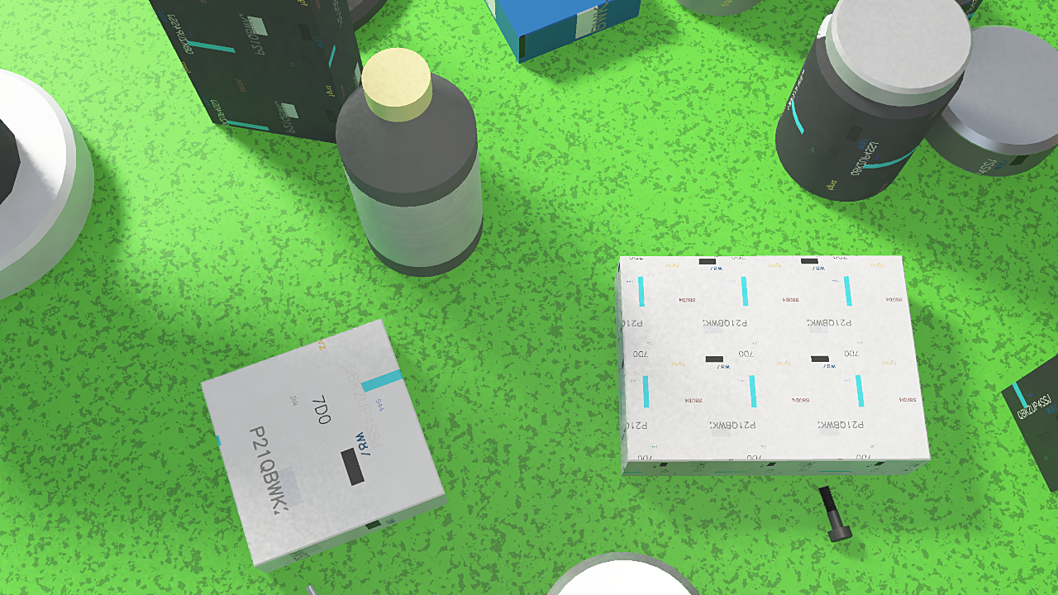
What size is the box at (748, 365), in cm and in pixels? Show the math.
True size ≈ 15.1 cm
Edges: (618, 366), (917, 365)
Size in the image = √((917 - 618)² + (366 - 365)²) = 299 px
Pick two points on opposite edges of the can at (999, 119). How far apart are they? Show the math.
True size ≈ 8.7 cm
Edges: (977, 174), (1036, 35)
Size in the image = √((1036 - 977)² + (174 - 35)²) = 151 px
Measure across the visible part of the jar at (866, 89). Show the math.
True size ≈ 7.1 cm
Edges: (804, 61), (935, 120)
Size in the image = √((935 - 804)² + (120 - 61)²) = 144 px
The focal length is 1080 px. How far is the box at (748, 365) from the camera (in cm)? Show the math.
Depth = focal length · true size / size in the image = 1080 · 15.1 / 299 = 54.5 cm
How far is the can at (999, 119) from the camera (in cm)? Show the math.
Depth = focal length · true size / size in the image = 1080 · 8.7 / 151 = 62.2 cm
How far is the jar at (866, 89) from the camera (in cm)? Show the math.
Depth = focal length · true size / size in the image = 1080 · 7.1 / 144 = 53.2 cm
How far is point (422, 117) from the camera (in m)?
0.48
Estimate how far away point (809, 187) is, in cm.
61.0
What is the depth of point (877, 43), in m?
0.52
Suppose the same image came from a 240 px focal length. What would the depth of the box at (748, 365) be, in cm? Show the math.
Depth = focal length · true size / size in the image = 240 · 15.1 / 299 = 12.1 cm
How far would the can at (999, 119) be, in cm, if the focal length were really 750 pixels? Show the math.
Depth = focal length · true size / size in the image = 750 · 8.7 / 151 = 43.2 cm
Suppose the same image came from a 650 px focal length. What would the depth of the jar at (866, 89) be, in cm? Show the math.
Depth = focal length · true size / size in the image = 650 · 7.1 / 144 = 32.0 cm
